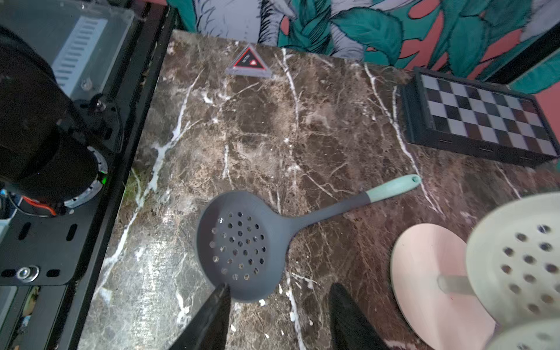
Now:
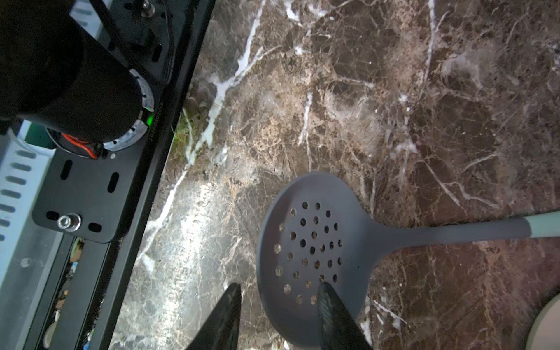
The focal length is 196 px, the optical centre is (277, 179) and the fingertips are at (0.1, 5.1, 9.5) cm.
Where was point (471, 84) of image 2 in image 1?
[323, 127]
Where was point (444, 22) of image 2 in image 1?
[302, 96]
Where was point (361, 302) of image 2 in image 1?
[283, 276]
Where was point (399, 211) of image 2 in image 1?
[297, 208]
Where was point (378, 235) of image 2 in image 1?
[285, 225]
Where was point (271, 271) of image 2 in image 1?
[209, 260]
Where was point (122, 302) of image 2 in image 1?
[80, 337]
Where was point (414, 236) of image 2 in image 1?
[306, 220]
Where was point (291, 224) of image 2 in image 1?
[221, 228]
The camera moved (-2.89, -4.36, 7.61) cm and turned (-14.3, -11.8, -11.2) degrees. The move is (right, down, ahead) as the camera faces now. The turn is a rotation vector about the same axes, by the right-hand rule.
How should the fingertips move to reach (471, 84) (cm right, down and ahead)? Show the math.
In image 1: (323, 127)
Lens distortion: small
Without the rotation = (323, 127) rotated by (14.3, 11.8, 11.2) degrees = (393, 79)
Shift in x = 393 - 471 = -78 px
Pixels from centre = 393 - 277 = 116 px
Depth = (focal length * move right - pixels from centre * move ahead) / shift = (196 * (-2.89) - 116 * 7.61) / (-78) = (-566.44 - 882.76) / (-78) = -1449.2 / (-78) = 18.6 cm
Right of the camera ~ 18.4 cm
Down from the camera ~ -8.5 cm
Offset = (right, down, depth) - fingertips = (18.4, -8.5, 18.6) - (0.1, 5.1, 9.5) = (18.3, -13.6, 9.1) cm
Is that point where the fingertips would close? no
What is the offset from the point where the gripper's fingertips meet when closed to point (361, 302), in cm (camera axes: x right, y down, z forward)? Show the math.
In image 1: (283, 276)
Lens distortion: small
Without the rotation = (283, 276) rotated by (14.3, 11.8, 11.2) degrees = (309, 225)
Shift in y = 225 - 302 = -77 px
Pixels from centre = 225 - 179 = 46 px
Depth = (focal length * move down - pixels from centre * move ahead) / shift = (196 * (-4.36) - 46 * 7.61) / (-77) = (-854.56 - 350.06) / (-77) = -1204.62 / (-77) = 15.6 cm
Right of the camera ~ 6.7 cm
Down from the camera ~ 9.1 cm
Offset = (right, down, depth) - fingertips = (6.7, 9.1, 15.6) - (0.1, 5.1, 9.5) = (6.6, 4.0, 6.1) cm
Is that point where the fingertips would close? no
